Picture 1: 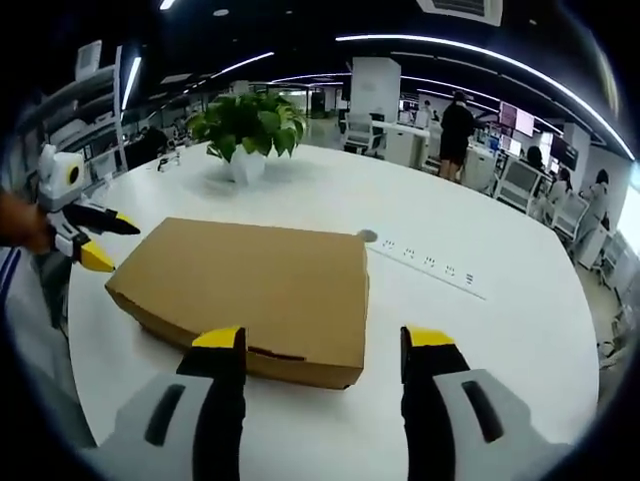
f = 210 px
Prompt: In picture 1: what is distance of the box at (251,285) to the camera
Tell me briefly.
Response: 17.5 centimetres.

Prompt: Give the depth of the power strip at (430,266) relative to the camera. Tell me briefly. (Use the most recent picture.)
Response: Roughly 33.0 centimetres.

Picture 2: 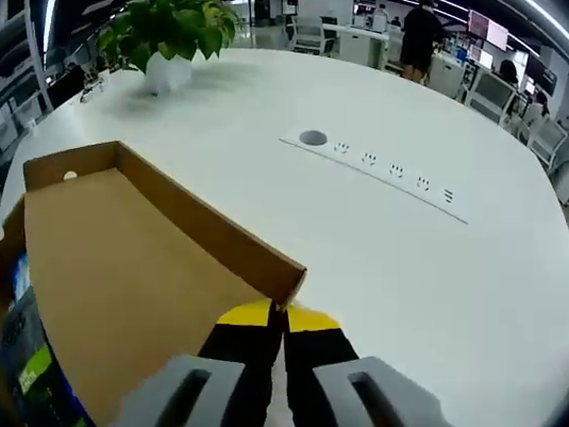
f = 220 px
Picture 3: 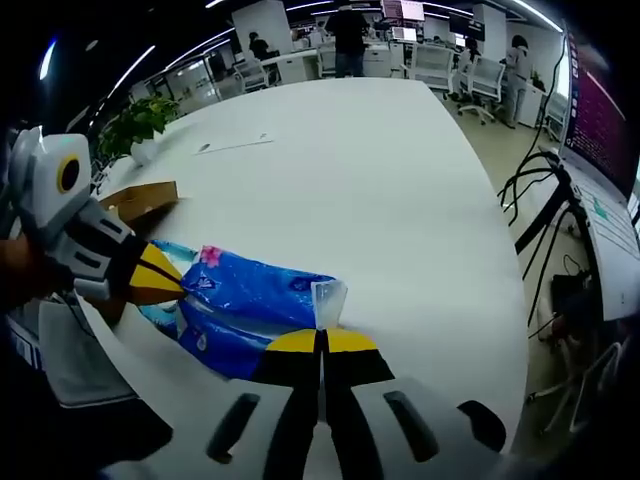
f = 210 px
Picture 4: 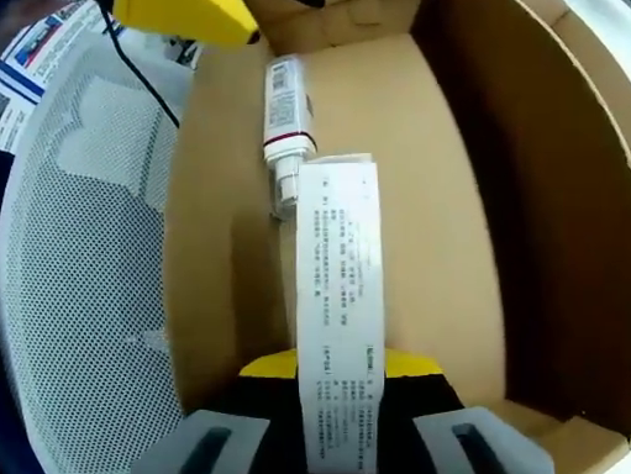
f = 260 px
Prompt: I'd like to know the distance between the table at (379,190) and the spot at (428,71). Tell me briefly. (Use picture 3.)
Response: About 228.6 centimetres.

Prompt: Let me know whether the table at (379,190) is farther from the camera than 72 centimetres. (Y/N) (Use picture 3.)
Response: N

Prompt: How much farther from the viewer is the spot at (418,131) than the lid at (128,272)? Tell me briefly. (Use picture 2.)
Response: Roughly 19.6 centimetres.

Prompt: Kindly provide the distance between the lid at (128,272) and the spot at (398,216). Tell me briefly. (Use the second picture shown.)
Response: roughly 27.4 centimetres

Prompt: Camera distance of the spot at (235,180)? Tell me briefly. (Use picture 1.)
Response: About 62.1 centimetres.

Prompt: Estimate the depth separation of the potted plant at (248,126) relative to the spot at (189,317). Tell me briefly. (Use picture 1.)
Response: By about 35.1 centimetres.

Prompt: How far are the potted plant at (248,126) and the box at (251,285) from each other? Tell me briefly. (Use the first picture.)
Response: Somewhere around 48.7 centimetres.

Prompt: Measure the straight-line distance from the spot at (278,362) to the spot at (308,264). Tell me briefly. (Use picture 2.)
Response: Around 8.8 centimetres, point to point.

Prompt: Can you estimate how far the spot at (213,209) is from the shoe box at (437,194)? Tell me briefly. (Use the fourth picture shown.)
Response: I get 11.6 centimetres.

